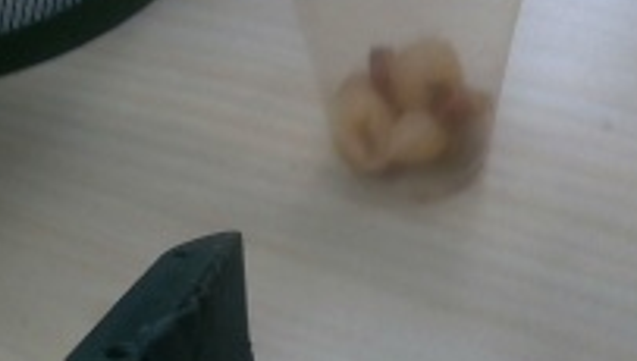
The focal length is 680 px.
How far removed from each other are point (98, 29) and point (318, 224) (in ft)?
0.416

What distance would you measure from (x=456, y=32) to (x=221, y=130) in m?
0.094

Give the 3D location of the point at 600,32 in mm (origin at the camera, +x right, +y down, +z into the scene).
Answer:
(104, -54, 244)

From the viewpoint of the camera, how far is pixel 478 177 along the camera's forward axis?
0.209 meters

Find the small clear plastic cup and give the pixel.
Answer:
(403,7)

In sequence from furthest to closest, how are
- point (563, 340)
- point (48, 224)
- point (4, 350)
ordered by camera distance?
point (48, 224), point (4, 350), point (563, 340)

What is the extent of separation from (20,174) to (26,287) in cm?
4.5

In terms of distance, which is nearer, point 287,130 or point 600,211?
point 600,211

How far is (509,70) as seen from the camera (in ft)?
0.777

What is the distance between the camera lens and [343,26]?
0.577 feet

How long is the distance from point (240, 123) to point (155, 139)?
0.094 feet

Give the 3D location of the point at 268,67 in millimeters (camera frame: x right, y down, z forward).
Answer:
(-17, -40, 252)

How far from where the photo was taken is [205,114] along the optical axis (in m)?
0.241

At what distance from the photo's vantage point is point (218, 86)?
24.9cm

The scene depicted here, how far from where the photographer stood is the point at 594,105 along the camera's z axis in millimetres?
222

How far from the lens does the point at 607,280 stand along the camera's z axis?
7.10 inches

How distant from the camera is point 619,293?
0.177 metres

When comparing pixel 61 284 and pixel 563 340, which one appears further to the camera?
pixel 61 284
